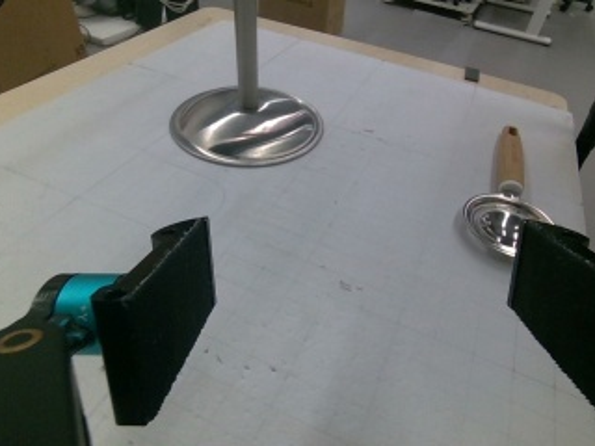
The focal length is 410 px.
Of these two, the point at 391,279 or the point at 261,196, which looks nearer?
the point at 391,279

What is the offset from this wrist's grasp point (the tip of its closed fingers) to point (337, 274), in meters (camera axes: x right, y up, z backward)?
(0.011, -0.028, -0.163)

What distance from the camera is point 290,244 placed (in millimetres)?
293

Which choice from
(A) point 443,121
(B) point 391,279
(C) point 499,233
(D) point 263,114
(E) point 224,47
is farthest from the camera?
(E) point 224,47

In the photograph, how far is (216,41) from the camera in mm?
549

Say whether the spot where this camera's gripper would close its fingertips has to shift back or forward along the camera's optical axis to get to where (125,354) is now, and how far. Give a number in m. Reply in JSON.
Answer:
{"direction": "back", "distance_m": 0.044}

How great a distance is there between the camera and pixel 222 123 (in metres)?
0.389

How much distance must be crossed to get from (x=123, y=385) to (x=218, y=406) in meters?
0.155

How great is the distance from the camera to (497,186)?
33.9 centimetres

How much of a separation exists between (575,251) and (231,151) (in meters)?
0.318

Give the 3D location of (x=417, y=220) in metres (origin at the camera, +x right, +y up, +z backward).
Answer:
(0.096, 0.002, -0.319)

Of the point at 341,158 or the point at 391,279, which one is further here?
the point at 341,158

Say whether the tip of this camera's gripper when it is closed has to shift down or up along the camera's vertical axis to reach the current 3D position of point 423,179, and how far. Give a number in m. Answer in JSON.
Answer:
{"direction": "up", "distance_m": 0.047}

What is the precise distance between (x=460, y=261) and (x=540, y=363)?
0.085 m

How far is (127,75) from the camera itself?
18.29 inches

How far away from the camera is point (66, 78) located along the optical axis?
0.474 m

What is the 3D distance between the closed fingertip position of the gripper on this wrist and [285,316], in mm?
148

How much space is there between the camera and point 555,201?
34.7 cm

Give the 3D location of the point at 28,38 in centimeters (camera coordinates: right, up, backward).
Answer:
(-98.9, 68.3, -154.6)

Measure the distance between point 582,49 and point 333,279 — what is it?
2930 millimetres

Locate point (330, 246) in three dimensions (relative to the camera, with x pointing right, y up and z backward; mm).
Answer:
(24, -17, -294)

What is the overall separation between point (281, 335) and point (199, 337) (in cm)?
4.7

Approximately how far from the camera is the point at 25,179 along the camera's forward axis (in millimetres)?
329

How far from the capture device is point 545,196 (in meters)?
0.352

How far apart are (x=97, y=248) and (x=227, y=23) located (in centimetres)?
45.1

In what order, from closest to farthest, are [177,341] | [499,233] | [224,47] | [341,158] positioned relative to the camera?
[177,341], [499,233], [341,158], [224,47]
